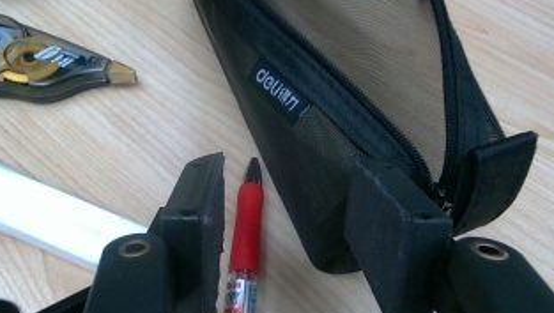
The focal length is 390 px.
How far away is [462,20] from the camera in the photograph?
0.285 meters

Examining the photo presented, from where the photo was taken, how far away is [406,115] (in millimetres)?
218

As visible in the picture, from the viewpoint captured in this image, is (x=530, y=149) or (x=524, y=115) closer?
(x=530, y=149)

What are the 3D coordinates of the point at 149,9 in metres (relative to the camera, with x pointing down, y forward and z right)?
(-0.092, 0.238, -0.080)

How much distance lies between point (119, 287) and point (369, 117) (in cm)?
8.5

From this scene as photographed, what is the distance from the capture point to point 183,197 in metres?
0.081

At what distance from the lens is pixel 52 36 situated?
0.634 ft

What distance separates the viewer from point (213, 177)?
92 millimetres

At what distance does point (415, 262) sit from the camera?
75mm

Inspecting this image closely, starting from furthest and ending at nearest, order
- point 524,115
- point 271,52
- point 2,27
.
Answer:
point 524,115
point 2,27
point 271,52

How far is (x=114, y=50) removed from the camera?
0.698ft

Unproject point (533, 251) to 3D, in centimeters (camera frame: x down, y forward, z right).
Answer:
(4.3, 18.0, 11.6)

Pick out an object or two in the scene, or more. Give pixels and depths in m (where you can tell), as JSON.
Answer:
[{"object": "correction tape roller", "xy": [16, 57], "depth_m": 0.180}, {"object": "white tube", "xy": [16, 204], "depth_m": 0.132}, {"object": "red pen", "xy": [246, 223], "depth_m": 0.157}, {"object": "black mesh pencil case", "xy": [333, 108]}, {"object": "counter", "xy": [140, 135], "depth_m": 0.182}]

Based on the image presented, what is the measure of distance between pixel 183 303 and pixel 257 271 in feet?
0.248

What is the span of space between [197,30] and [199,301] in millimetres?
192

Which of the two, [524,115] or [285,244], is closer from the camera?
[285,244]

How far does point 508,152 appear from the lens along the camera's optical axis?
0.318 ft

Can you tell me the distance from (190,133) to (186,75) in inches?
1.61
